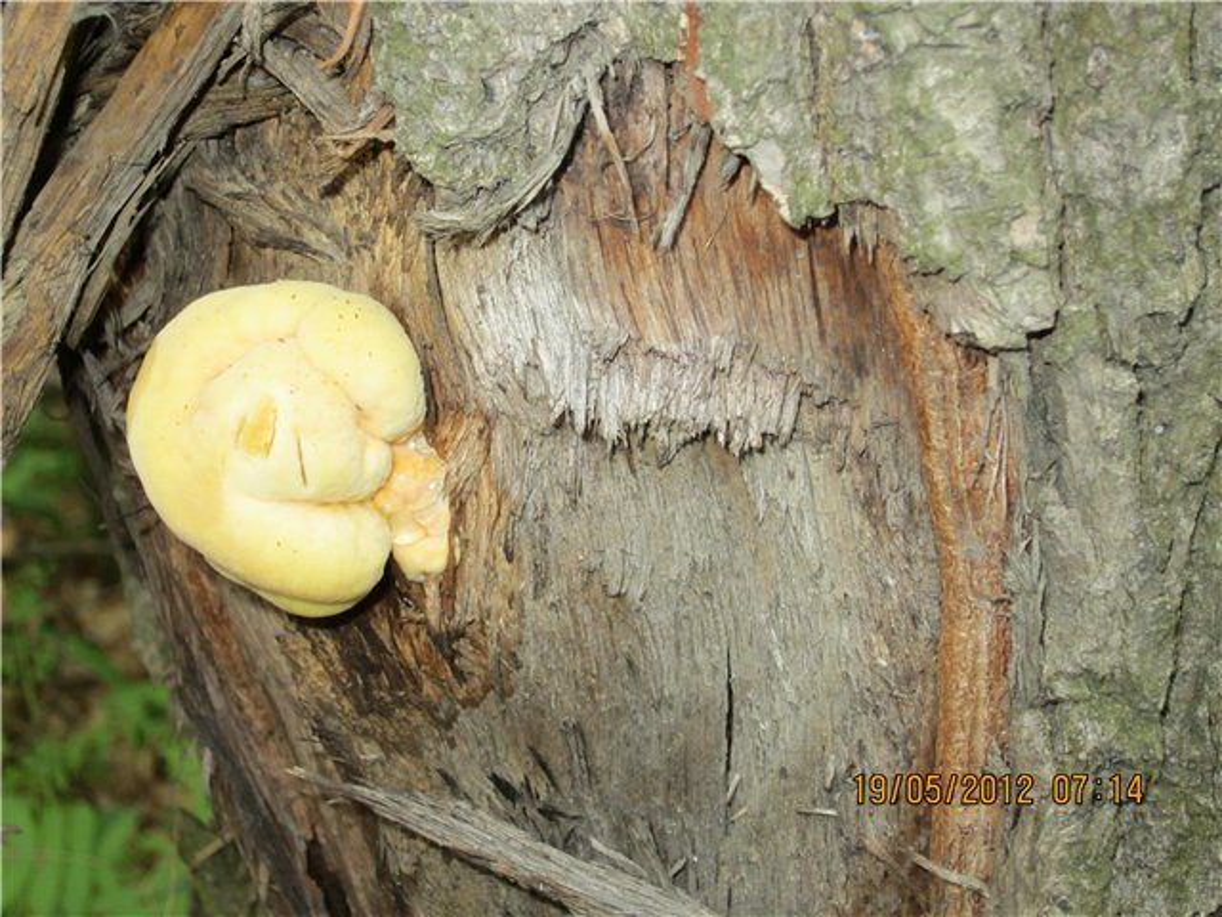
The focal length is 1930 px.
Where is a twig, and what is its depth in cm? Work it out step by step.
Pixel: (610, 142)
Edge pixels: (587, 73), (638, 232)
Size in pixels = √((638 - 587)² + (232 - 73)²) = 167 px
Actual size ≈ 4.1 cm
Depth = focal length · actual size / size in pixels = 1930 · 4.1 / 167 = 47.4 cm
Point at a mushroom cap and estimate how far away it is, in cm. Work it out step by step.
Pixel: (277, 438)
Edge pixels: (262, 285), (300, 614)
Size in pixels = √((300 - 262)² + (614 - 285)²) = 331 px
Actual size ≈ 8.7 cm
Depth = focal length · actual size / size in pixels = 1930 · 8.7 / 331 = 50.7 cm
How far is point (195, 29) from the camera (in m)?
0.512
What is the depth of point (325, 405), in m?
0.503
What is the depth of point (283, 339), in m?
0.512
